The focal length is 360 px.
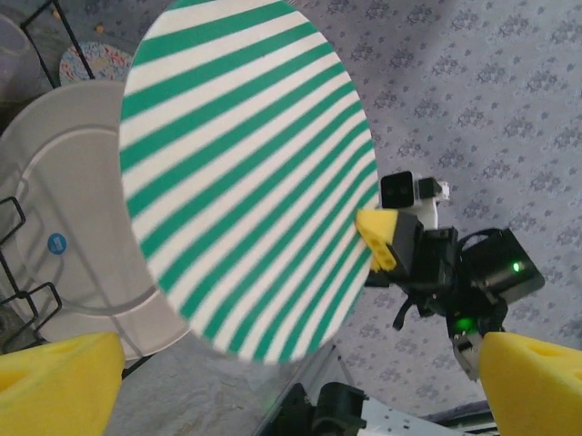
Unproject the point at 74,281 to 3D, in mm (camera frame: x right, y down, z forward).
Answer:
(-201, 57, 322)

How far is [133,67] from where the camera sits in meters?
0.167

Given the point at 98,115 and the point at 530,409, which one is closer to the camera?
the point at 530,409

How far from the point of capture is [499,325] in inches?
15.50

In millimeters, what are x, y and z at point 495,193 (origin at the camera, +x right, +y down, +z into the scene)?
(401, -51, 711)

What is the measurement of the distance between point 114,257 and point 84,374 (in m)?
0.262

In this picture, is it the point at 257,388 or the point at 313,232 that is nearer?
the point at 313,232

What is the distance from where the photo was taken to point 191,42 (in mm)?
193

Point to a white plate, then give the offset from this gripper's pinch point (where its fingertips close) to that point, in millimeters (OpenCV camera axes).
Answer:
(73,209), offset (-201, -43, 225)

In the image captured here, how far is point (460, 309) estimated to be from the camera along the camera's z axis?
410mm

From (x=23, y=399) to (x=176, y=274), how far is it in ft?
0.395

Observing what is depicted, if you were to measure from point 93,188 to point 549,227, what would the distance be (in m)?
0.768

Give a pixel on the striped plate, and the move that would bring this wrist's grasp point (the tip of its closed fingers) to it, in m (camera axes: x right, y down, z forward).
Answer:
(245, 172), offset (-0.032, -0.064, 0.129)

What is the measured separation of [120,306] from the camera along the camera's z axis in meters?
0.314

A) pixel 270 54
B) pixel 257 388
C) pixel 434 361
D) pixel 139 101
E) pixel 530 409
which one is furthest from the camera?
pixel 434 361

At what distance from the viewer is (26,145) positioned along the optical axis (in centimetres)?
32.0

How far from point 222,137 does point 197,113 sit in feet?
0.065

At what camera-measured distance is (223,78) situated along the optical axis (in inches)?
8.29

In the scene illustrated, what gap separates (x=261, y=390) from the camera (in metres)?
0.596
